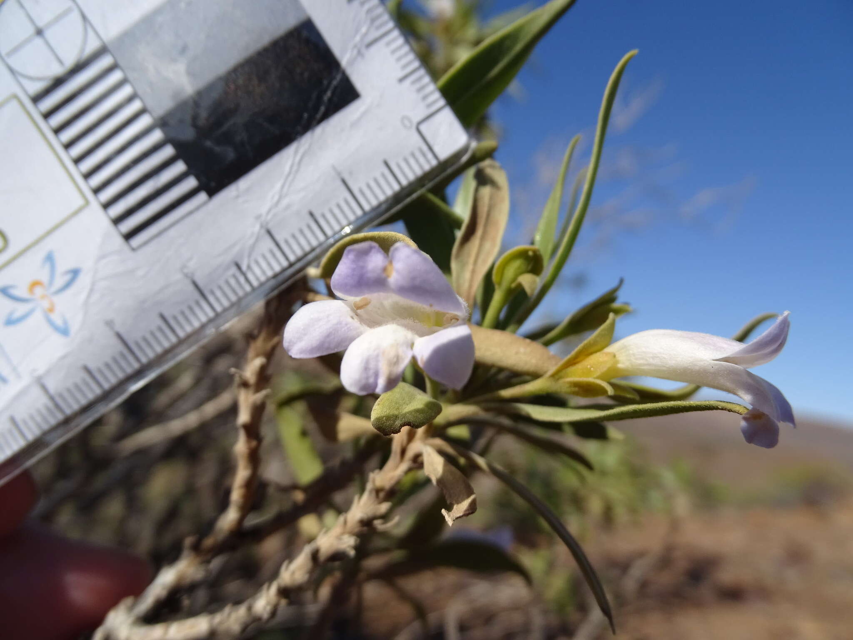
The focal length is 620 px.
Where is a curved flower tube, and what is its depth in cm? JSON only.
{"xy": [713, 369], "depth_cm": 6.0}
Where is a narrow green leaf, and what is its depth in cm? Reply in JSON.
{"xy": [584, 196], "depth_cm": 7.3}
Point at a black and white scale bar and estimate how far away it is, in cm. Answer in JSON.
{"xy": [118, 146], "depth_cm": 8.1}
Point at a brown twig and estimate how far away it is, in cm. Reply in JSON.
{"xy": [242, 456], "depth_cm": 8.0}
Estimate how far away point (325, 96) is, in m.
0.078
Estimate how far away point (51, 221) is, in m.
0.082
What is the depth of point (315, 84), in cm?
7.8
